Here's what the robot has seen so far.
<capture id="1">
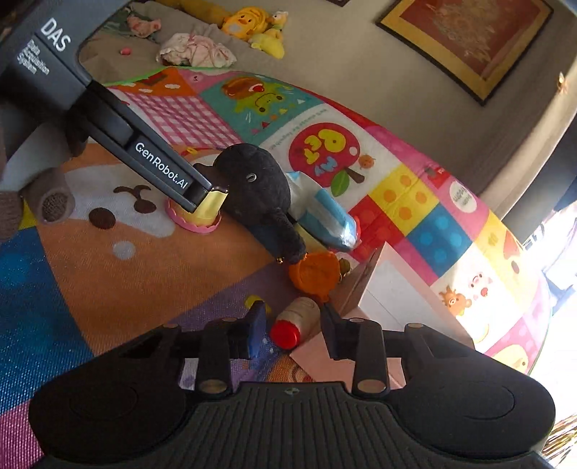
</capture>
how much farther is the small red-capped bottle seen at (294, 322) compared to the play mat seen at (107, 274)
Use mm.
Approx. 44 mm
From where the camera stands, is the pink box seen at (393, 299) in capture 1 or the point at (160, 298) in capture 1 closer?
The point at (160, 298) in capture 1
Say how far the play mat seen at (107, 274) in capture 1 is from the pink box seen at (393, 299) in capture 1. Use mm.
Approx. 323 mm
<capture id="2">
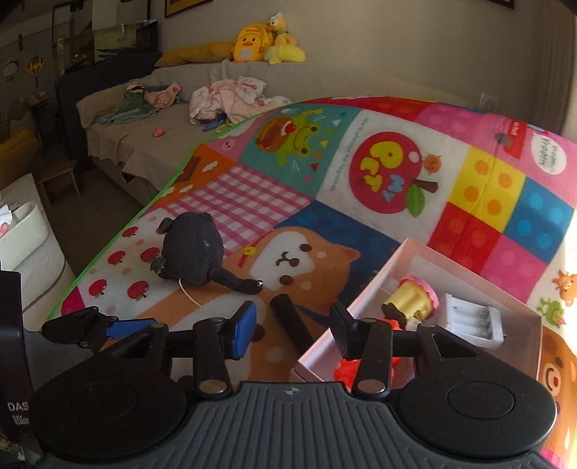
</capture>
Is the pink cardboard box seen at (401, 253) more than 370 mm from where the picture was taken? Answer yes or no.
No
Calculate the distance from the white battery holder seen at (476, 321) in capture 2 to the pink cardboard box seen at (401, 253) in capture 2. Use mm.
Approx. 118 mm
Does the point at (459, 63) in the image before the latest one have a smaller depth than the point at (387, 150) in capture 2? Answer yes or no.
No
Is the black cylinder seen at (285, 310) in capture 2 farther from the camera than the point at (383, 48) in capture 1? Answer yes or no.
No
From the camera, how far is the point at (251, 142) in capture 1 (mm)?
Approx. 476 mm
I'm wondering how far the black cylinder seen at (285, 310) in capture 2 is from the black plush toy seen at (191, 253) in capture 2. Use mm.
Approx. 114 mm
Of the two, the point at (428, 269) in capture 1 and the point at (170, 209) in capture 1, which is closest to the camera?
The point at (170, 209) in capture 1
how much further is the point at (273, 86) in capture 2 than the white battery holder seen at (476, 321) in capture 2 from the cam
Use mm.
Approx. 893 mm
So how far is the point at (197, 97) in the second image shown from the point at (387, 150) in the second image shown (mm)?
Approx. 988 mm
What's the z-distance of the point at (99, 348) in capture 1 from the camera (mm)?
Approx. 106 mm
